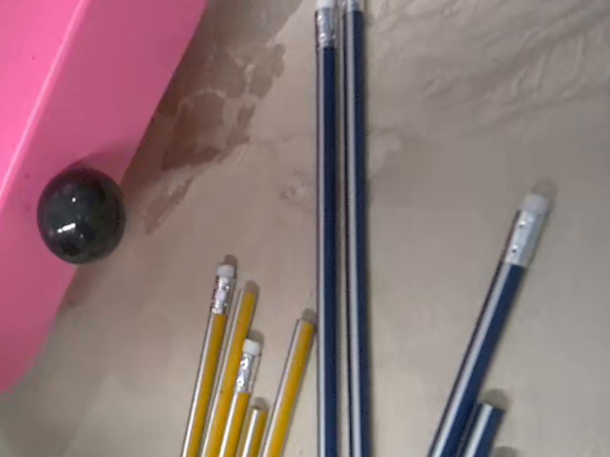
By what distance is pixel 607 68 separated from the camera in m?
0.220

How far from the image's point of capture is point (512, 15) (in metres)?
0.237

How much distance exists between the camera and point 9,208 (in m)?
0.199

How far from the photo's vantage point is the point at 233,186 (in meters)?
0.279

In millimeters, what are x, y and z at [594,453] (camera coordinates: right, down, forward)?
(75, 59, 197)

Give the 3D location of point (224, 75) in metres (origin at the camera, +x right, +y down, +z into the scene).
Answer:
(-0.038, -0.062, 0.293)

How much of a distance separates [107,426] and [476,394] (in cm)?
16.8

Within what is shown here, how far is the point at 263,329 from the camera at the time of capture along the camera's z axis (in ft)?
0.840

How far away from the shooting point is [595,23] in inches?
8.85

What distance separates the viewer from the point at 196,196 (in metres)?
0.289

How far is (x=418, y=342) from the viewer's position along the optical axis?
0.743 ft

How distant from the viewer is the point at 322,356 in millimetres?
237

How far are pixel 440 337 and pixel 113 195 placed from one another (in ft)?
0.377

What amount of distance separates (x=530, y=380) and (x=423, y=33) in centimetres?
11.4

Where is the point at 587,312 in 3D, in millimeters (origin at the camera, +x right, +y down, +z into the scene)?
(74, 24, 207)

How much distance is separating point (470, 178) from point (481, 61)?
35mm

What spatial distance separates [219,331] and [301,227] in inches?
2.01

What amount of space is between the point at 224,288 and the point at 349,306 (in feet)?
0.185
